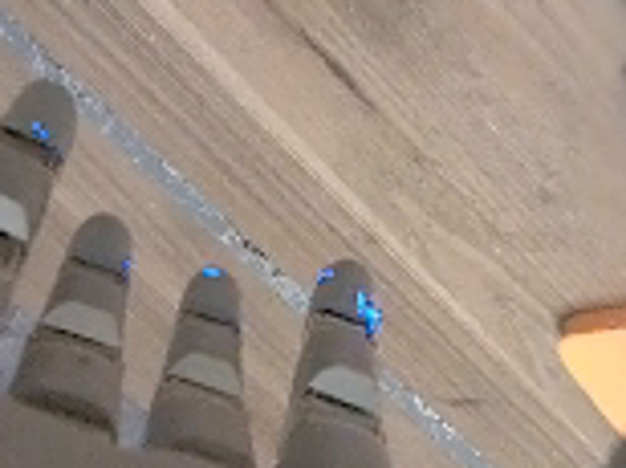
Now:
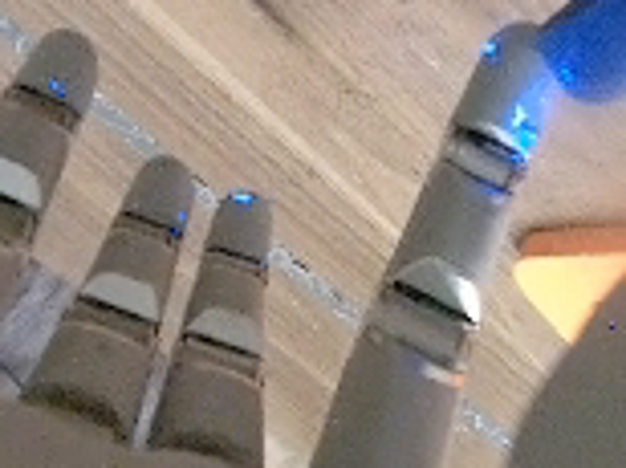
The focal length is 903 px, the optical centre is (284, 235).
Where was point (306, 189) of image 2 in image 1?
[363, 254]
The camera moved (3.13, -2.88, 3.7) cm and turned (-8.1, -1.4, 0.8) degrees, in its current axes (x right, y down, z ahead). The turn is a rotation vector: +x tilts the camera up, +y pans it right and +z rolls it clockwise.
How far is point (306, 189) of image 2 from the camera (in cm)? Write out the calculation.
Match in image 1: (363, 254)
Lens distortion: small
Without the rotation = (363, 254) rotated by (8.1, 1.4, -0.8) degrees = (385, 124)
Disparity in x = 385 - 306 = 79 px
Pixels from centre = 385 - 284 = 101 px
Depth = (focal length · move right - pixels from centre · move ahead) / disparity = (903 · 3.13 - 101 · 3.7) / 79 = (2826.39 - 373.7) / 79 = 2452.69 / 79 = 31.0 cm
